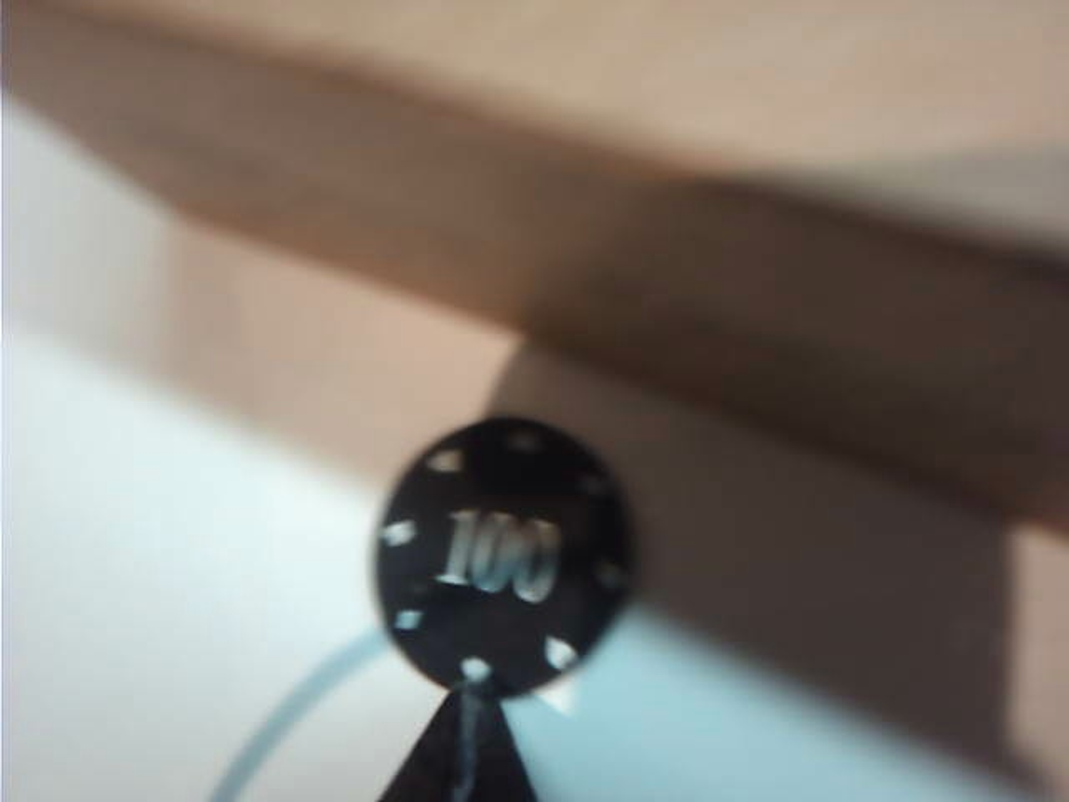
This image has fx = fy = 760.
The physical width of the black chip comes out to 3.4 cm.
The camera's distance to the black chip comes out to 10.0 cm.
